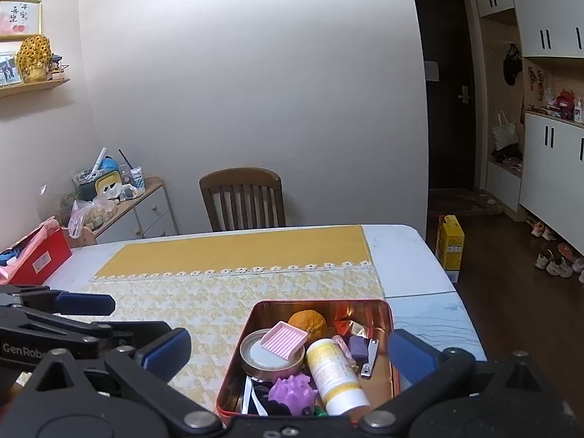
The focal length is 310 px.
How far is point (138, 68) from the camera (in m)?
1.113
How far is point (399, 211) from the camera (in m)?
1.415
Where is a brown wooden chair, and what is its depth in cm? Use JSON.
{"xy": [242, 200], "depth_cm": 139.8}
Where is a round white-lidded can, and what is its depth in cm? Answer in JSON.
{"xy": [256, 355], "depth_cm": 34.3}
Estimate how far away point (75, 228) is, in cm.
84.5
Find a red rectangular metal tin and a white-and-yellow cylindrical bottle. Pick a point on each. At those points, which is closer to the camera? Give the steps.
Red rectangular metal tin: pixel (385, 308), depth ~ 37.7 cm
White-and-yellow cylindrical bottle: pixel (336, 376), depth ~ 30.2 cm
Compare the depths: 30.2 < 37.7
Answer: white-and-yellow cylindrical bottle
